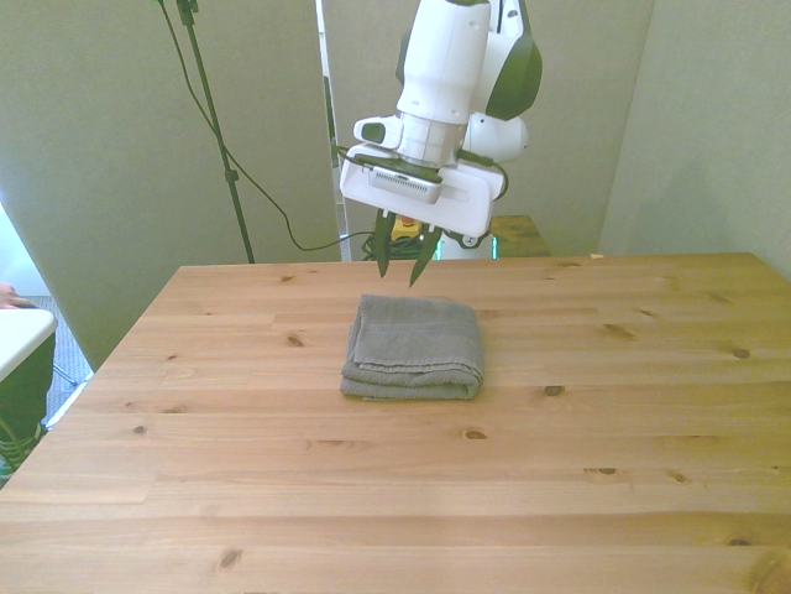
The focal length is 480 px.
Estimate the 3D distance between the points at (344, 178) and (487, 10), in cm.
25.2
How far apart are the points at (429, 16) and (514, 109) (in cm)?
16.7
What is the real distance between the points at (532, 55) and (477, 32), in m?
0.117
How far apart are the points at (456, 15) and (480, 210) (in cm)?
20.8
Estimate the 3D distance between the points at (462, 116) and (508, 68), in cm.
9.8
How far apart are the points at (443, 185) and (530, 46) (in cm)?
20.3
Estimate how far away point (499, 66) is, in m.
0.585
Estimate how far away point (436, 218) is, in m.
0.606
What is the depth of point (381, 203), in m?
0.627
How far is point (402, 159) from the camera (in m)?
0.584
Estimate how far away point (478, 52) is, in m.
0.517
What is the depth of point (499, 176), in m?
0.573
